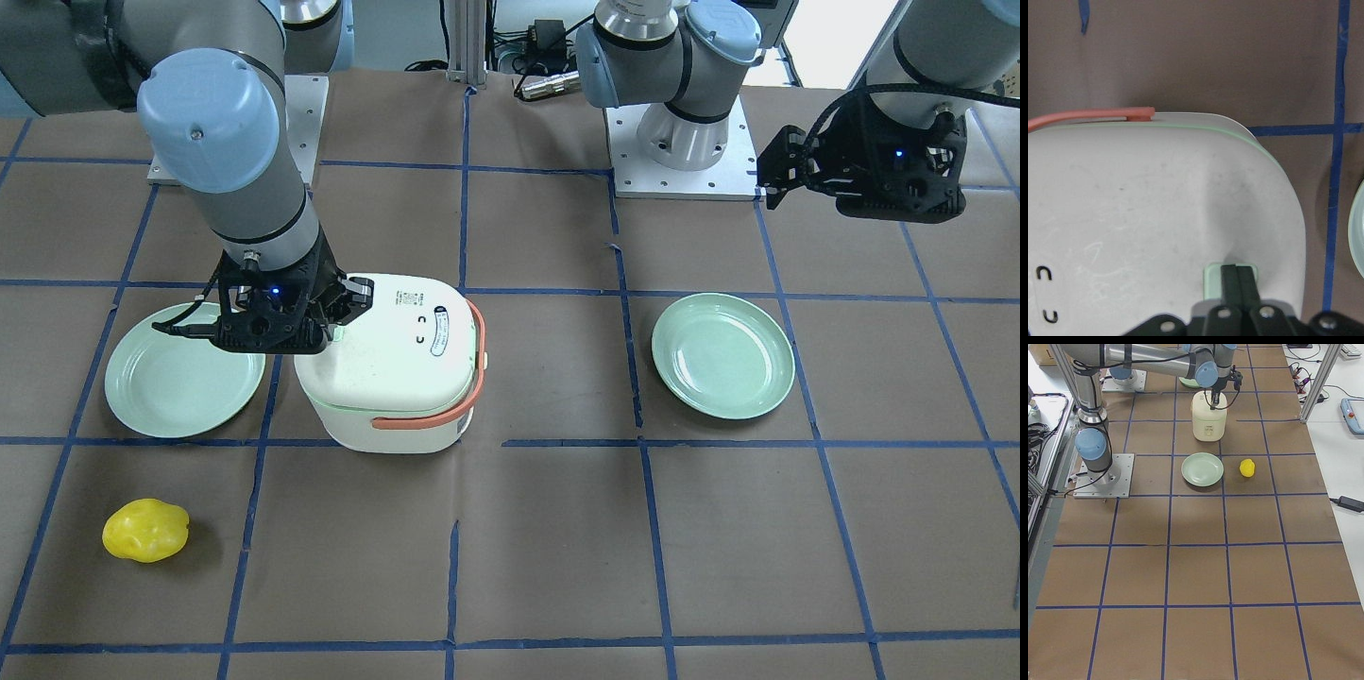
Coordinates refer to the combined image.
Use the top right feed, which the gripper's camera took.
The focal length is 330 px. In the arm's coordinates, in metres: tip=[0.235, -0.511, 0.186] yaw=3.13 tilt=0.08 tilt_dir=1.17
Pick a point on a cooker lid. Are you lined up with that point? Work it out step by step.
Cooker lid: at (1126, 224)
Spot straight below the gripper: (1230, 191)
Gap right in the image ~ -0.053 m
Gap up in the image ~ 0.031 m, after correcting for the viewing angle (in raw pixels, the point is below the landing spot)
Image right, in the arm's axes = (cos(yaw), sin(yaw)) = (cos(3.13), sin(3.13)) = (-1.000, 0.012)
Image up, in the arm's axes = (-sin(yaw), cos(yaw)) = (-0.012, -1.000)
Move = gap right * image right + gap up * image up = -0.053 * (-1.000, 0.012) + 0.031 * (-0.012, -1.000) = (0.053, -0.032) m
New position = tip + move = (0.235, -0.511) + (0.053, -0.032) = (0.288, -0.543) m
Distance to move = sqrt(0.053**2 + (-0.032)**2) = 0.062 m
Lined up (within 0.02 m)? 0.062 >= 0.02, so no
